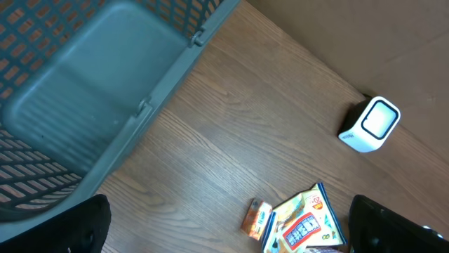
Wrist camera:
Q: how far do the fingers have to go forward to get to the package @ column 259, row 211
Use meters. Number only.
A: 0.275
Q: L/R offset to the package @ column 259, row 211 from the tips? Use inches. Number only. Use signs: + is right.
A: +2.8
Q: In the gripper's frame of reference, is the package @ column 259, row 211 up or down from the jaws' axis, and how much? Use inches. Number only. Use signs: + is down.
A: +11.4
